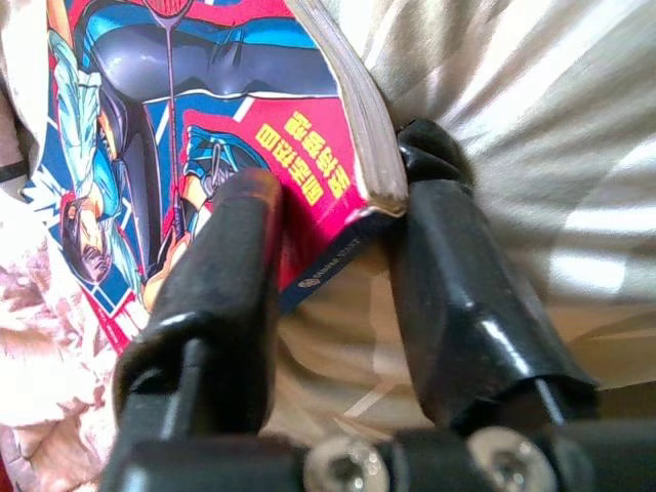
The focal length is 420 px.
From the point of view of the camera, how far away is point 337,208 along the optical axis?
0.266 feet

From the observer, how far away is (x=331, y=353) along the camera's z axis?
0.391 feet

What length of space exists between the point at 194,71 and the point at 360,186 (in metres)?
0.074

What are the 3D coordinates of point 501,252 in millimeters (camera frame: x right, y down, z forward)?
(31, 2, 71)

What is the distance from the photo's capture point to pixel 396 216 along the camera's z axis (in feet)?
0.258

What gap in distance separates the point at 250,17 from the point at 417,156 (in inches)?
2.15

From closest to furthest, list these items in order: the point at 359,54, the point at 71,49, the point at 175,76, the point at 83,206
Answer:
the point at 359,54 < the point at 175,76 < the point at 71,49 < the point at 83,206

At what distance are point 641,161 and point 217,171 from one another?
10.0 centimetres

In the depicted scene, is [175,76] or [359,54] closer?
[359,54]

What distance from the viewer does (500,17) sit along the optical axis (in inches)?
2.97

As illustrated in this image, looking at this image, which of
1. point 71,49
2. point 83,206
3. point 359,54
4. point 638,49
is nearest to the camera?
point 638,49

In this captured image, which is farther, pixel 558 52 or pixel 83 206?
pixel 83 206

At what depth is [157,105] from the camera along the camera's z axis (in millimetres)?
137

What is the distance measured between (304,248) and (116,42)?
11.1 centimetres

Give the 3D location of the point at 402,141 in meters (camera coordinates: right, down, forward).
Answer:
(0.017, -0.022, 0.088)

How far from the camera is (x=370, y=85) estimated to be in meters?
0.091

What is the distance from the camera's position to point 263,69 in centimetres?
9.9

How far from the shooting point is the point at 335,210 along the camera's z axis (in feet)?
0.268

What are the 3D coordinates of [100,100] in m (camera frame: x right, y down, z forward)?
(-0.089, -0.057, 0.162)

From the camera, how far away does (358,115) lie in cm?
8.4

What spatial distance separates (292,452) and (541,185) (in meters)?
0.067

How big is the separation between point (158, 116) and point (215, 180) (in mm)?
38

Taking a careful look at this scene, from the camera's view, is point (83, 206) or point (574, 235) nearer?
point (574, 235)
